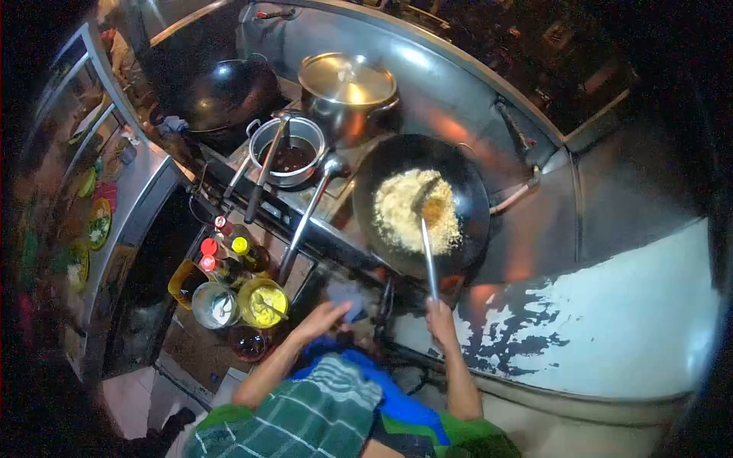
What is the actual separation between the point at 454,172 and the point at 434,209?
173 millimetres

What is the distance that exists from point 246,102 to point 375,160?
56.0 centimetres

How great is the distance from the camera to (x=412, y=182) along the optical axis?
0.784 metres

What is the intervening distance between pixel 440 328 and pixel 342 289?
0.243 metres

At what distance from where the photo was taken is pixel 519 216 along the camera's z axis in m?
0.748

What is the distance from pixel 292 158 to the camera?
2.254 ft

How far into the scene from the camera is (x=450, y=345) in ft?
1.529

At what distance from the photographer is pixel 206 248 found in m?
0.518

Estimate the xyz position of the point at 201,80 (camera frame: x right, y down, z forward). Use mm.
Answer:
(-704, -651, 620)

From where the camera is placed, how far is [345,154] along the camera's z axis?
0.754 meters

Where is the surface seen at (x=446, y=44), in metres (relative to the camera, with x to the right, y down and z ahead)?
(0.267, -0.667, 0.580)

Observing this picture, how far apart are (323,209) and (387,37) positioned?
68.5cm

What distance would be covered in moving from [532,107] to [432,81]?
0.376m

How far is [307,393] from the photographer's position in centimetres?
21.3

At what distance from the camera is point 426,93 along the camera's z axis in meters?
0.712

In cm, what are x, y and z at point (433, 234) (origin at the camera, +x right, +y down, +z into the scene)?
(21.3, -0.7, 76.4)

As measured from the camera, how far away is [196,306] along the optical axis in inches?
17.83
